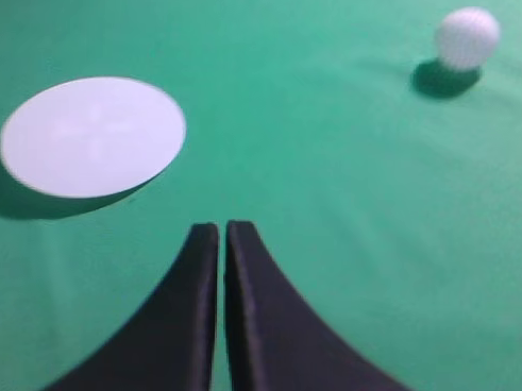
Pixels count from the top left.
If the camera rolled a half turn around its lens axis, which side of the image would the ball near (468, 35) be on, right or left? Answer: left
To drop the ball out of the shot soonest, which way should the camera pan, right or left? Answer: left
